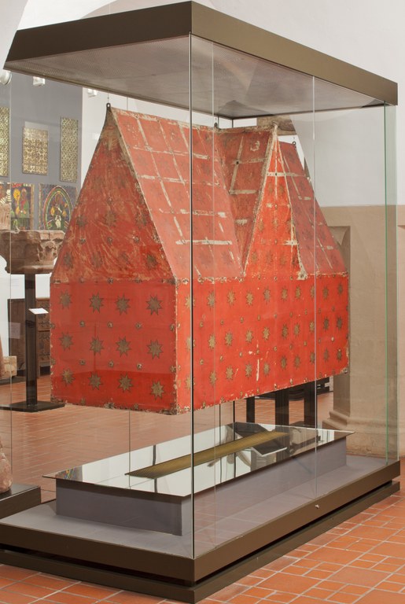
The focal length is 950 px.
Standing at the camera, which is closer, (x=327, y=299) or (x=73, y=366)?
(x=73, y=366)

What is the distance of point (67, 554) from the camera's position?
15.1 ft

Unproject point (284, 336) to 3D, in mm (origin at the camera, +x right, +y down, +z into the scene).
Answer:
(450, 192, 5211)

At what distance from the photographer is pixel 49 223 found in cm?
466

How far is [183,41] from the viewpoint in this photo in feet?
13.5

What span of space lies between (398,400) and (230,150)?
275 cm

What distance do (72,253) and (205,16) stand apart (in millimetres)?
1312

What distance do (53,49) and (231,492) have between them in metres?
2.30

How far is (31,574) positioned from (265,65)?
279 centimetres

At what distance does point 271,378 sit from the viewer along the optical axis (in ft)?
17.0

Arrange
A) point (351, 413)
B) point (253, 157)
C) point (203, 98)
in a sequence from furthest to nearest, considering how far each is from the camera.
point (351, 413) > point (253, 157) > point (203, 98)

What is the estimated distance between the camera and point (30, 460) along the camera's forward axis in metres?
5.14

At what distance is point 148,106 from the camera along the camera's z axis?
442 cm

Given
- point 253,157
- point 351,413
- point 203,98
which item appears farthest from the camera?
point 351,413

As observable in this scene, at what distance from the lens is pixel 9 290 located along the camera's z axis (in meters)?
5.14

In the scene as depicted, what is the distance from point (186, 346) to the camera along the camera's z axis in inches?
170

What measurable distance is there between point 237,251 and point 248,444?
1112 mm

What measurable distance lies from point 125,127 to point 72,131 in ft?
0.88

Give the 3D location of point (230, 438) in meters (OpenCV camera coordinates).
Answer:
(0.15, 0.73, 5.04)

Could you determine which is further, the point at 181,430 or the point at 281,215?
the point at 281,215

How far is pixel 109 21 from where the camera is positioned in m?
4.32

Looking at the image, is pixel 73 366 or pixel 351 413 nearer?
pixel 73 366

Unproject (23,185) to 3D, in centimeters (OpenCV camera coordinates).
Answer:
(-88, -57, 466)
